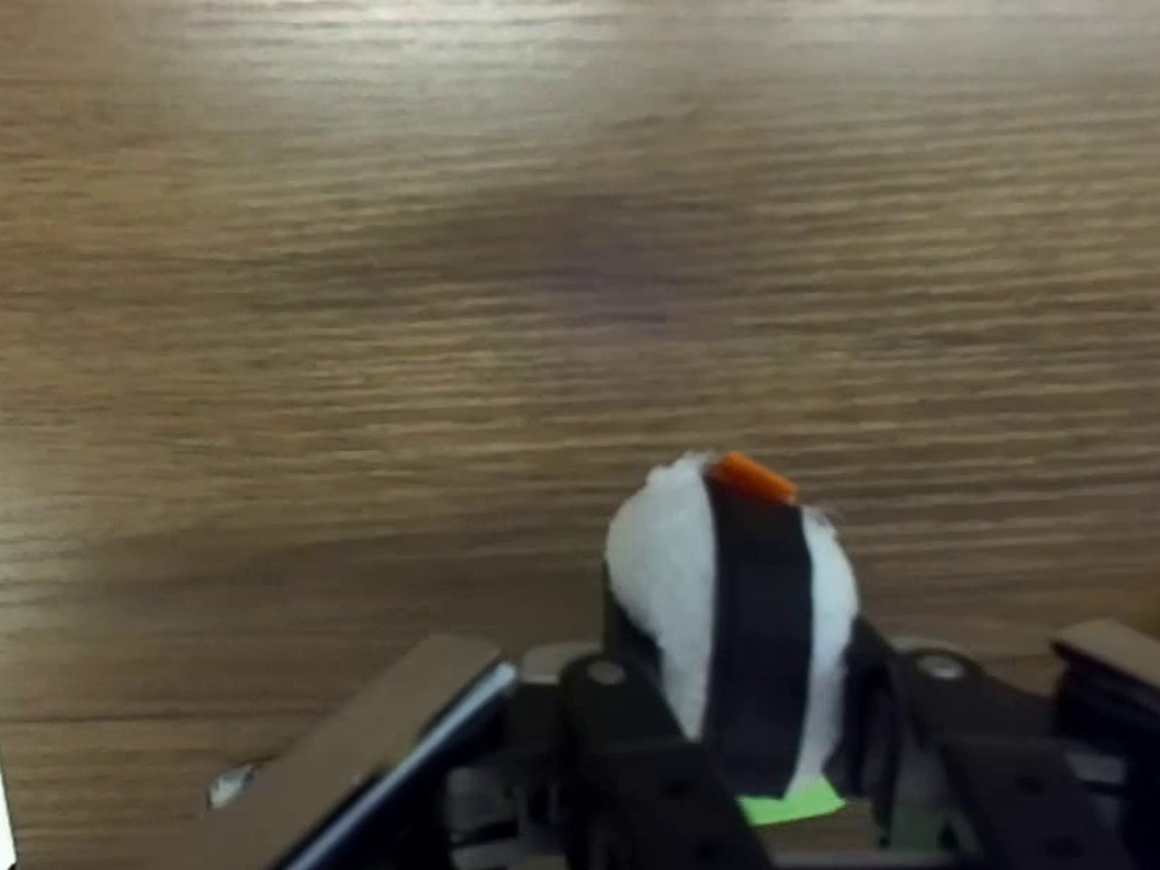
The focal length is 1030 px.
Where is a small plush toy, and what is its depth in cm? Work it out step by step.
Pixel: (732, 603)
Edges: (606, 637), (849, 637)
Span in pixels = 849 - 606 = 243 px
Real span ~ 3.6 cm
Distance = focal length * real span / span in pixels = 1030 * 3.6 / 243 = 15.3 cm
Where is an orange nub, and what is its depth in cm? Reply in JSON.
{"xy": [739, 480], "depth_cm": 15.8}
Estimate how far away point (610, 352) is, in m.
0.211
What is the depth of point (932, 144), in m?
0.198
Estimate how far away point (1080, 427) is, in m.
0.212
